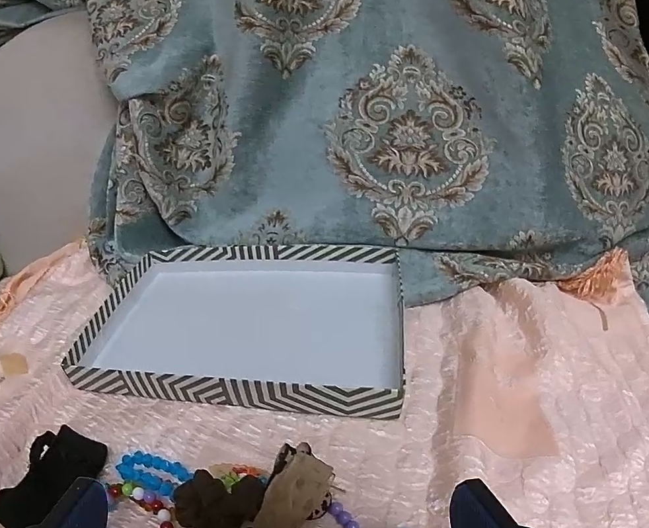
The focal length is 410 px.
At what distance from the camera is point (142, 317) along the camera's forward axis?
45.0cm

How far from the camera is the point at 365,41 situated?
496mm

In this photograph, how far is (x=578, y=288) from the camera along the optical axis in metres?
0.47

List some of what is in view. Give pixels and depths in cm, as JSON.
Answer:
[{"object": "teal damask throw", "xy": [402, 116], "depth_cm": 50.1}]

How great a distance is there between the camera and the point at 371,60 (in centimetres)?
49.9

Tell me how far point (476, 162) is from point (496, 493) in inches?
15.37

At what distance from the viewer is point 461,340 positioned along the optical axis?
389 mm

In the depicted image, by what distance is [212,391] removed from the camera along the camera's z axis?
319mm

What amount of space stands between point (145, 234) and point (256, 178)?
182mm

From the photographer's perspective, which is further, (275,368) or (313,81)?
(313,81)

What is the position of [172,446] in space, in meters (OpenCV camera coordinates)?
(-0.123, 0.144, 0.288)

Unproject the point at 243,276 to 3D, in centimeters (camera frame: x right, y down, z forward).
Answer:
(-10.1, 1.5, 50.8)

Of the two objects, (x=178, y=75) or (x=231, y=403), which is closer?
(x=231, y=403)

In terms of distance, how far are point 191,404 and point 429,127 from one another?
16.80 inches

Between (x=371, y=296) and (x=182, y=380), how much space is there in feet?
0.77

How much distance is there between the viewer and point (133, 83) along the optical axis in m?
0.48

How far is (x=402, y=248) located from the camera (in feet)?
1.71

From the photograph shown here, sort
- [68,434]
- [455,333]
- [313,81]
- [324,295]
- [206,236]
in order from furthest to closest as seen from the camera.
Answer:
[206,236], [313,81], [324,295], [455,333], [68,434]
